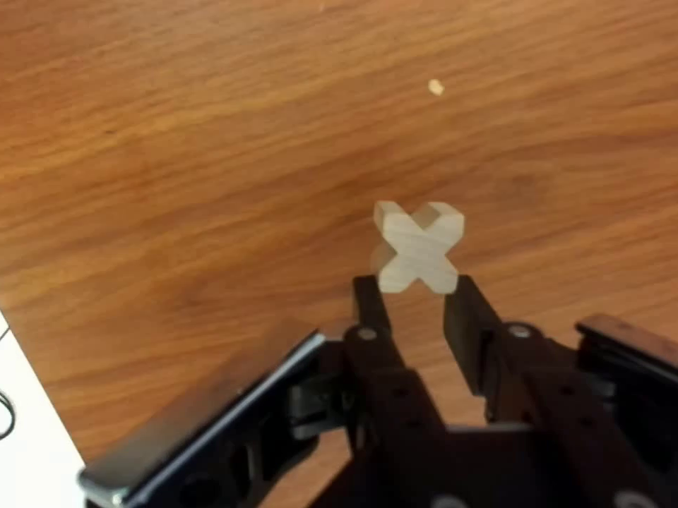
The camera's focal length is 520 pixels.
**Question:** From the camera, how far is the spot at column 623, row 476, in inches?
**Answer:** Close to 2.9 in.

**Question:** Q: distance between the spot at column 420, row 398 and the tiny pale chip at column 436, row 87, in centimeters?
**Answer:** ~12.9 cm

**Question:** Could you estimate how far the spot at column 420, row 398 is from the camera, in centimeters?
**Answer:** It's about 9.6 cm away.

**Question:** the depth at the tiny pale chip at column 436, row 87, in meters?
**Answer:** Roughly 0.188 m.

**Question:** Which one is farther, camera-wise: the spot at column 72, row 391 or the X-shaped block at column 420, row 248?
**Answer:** The spot at column 72, row 391 is the farther one.

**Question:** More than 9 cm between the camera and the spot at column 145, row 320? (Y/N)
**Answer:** Y.

